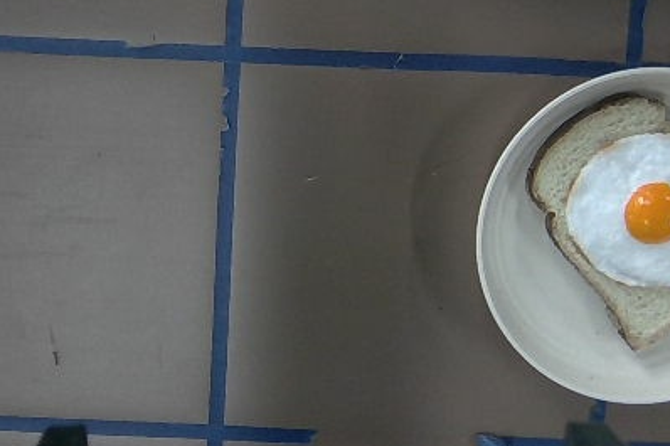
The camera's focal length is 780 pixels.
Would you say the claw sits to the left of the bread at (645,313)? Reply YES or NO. YES
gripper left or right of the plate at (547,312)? left
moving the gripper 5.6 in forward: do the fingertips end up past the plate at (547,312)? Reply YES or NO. NO
